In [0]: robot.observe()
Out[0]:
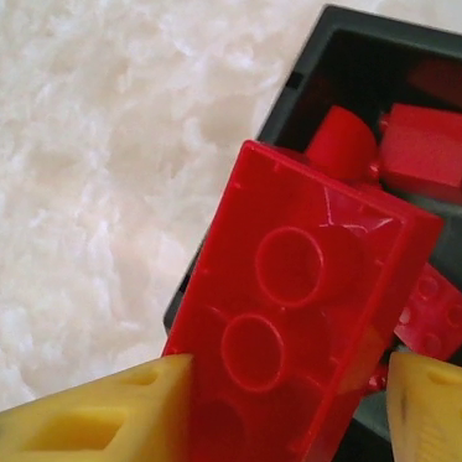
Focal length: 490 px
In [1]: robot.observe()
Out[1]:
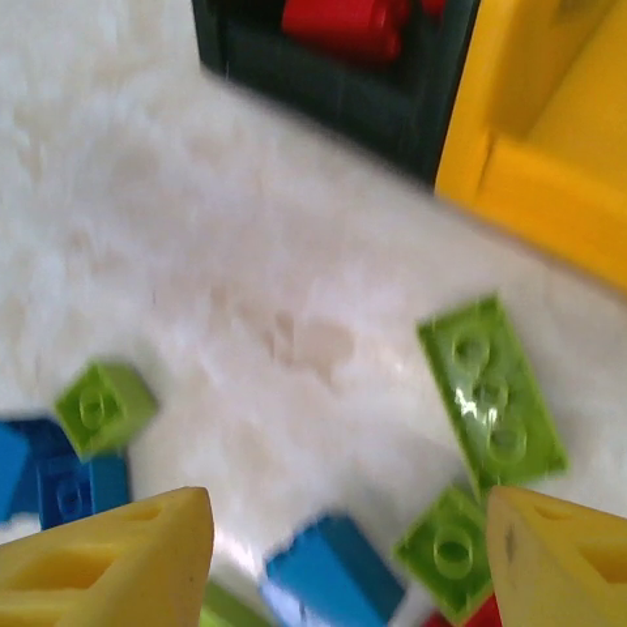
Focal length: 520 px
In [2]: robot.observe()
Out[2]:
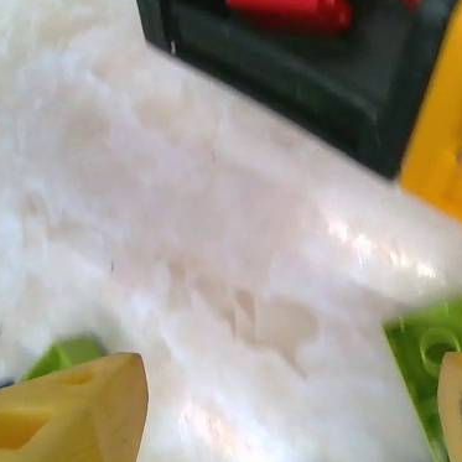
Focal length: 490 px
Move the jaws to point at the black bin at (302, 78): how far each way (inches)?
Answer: right: 0.2 in and up: 1.4 in
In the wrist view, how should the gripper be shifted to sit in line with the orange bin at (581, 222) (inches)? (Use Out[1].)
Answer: right: 2.8 in and up: 1.2 in
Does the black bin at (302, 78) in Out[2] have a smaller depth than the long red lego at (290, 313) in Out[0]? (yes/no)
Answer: no
